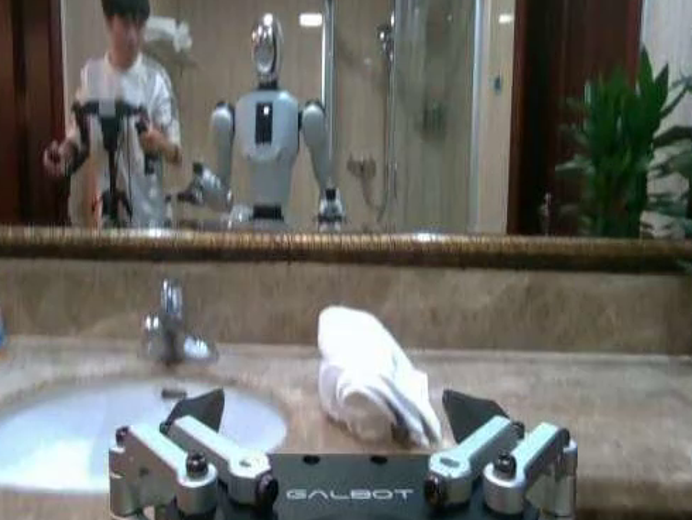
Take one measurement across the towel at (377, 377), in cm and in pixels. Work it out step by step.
Actual size ~ 15.9 cm
Opposite edges: (318, 377), (427, 377)
Size in the image = 427 - 318 = 109 px
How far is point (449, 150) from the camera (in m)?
3.04
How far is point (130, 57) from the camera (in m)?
2.05
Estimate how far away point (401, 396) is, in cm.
58.2
